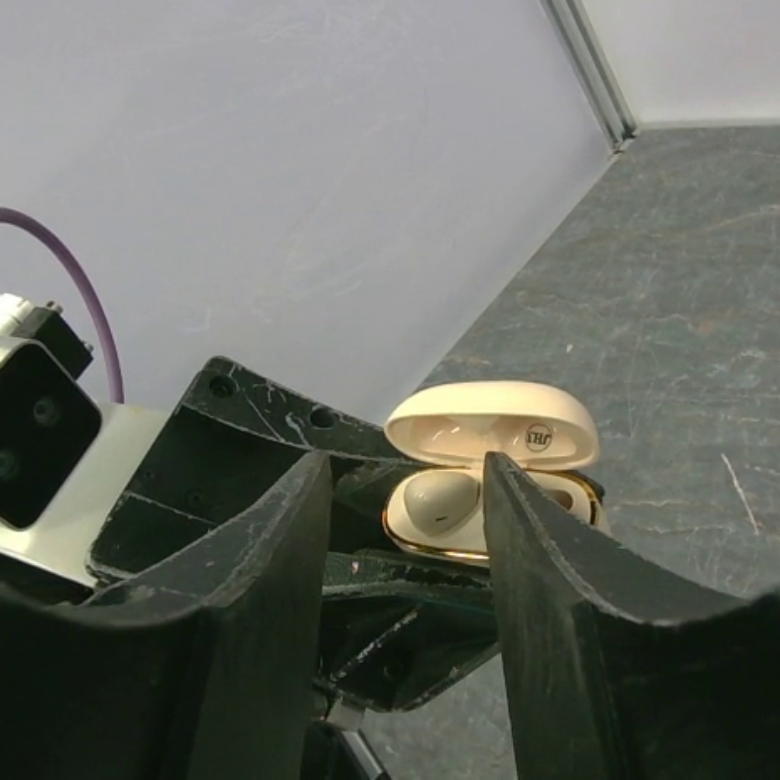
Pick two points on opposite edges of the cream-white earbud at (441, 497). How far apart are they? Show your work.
Actual size ≈ 1.5 cm
Edge pixels: (441, 472), (441, 534)
Apparent size = 534 − 472 = 62 px
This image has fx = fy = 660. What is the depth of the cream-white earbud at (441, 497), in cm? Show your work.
Depth = focal length × actual size / apparent size = 660 × 1.5 / 62 = 16.0 cm
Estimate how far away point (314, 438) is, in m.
0.193
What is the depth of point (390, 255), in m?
0.769
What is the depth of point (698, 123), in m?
0.758
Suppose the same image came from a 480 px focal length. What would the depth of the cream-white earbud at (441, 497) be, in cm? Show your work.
Depth = focal length × actual size / apparent size = 480 × 1.5 / 62 = 11.6 cm
